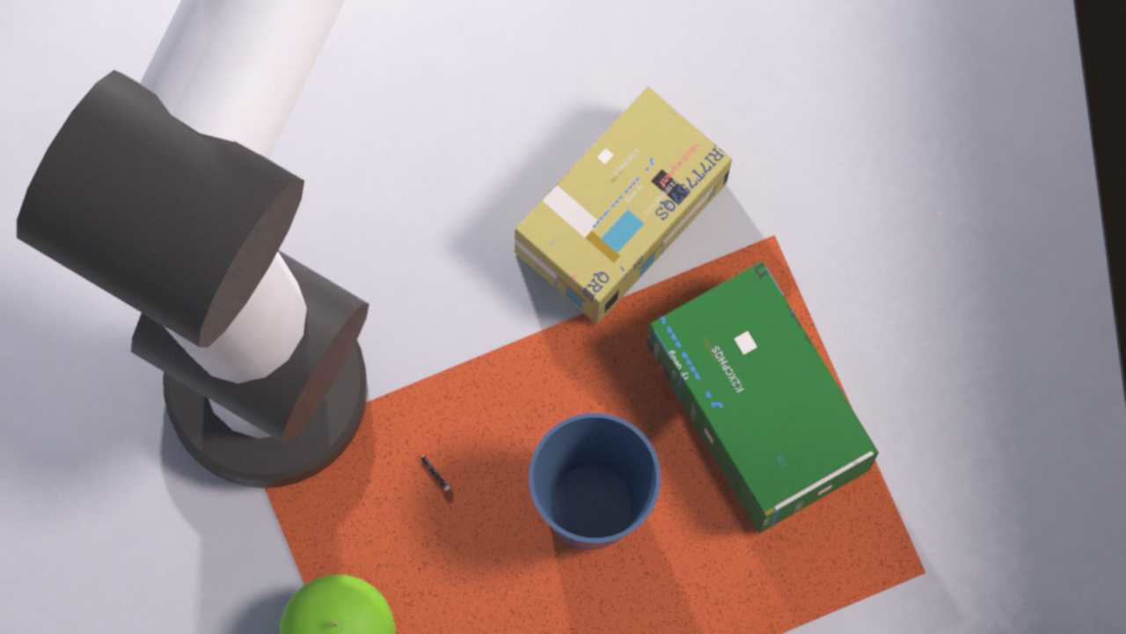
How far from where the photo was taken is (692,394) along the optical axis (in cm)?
265.7

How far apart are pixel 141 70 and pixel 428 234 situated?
233 millimetres

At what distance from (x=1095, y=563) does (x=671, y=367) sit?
0.320 m

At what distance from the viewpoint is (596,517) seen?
8.856 ft

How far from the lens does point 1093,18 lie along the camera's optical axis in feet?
10.216

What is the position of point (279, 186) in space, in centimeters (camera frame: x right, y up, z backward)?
(-14.8, 6.8, -206.5)

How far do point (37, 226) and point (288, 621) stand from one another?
0.615 m

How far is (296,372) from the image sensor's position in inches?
97.47

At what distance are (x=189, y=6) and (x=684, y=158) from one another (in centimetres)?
64.2

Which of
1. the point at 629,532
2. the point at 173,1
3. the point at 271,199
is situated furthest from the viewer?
the point at 173,1

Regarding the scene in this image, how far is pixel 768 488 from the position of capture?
2.643 metres

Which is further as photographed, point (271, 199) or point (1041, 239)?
point (1041, 239)

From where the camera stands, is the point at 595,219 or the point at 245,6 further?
the point at 595,219

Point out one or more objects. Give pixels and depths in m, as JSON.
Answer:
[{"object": "bolt", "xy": [436, 475], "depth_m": 2.703}, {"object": "cup", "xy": [594, 479], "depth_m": 2.705}]

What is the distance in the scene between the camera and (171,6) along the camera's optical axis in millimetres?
2781

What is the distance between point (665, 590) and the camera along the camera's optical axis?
269.3 centimetres

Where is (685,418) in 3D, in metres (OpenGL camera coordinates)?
(0.084, -0.070, -2.720)

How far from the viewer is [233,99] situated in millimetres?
2089
